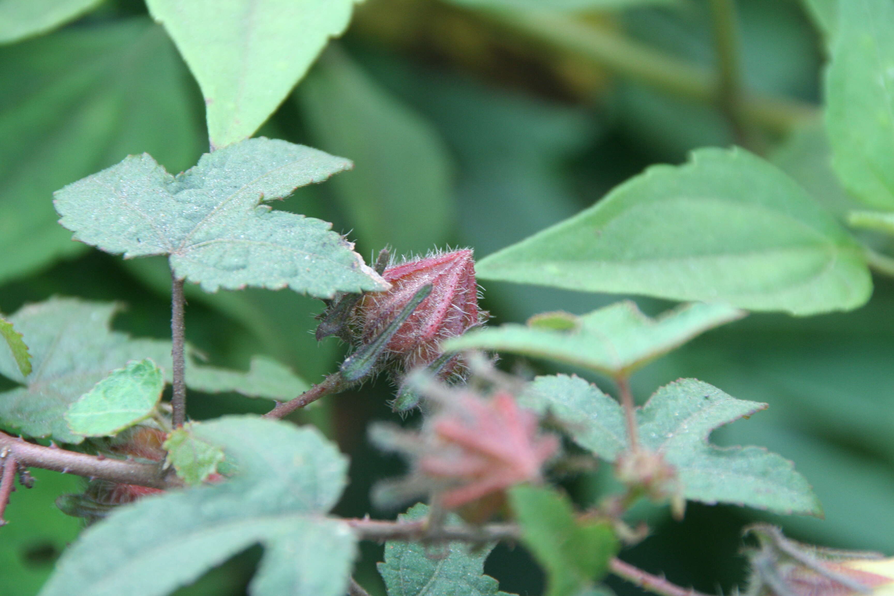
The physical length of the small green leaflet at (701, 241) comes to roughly 6.5 centimeters.
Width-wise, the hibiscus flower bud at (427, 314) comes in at 1.8 centimeters.
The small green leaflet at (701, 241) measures 2.5 centimeters across.
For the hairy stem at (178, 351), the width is 0.2 centimeters.
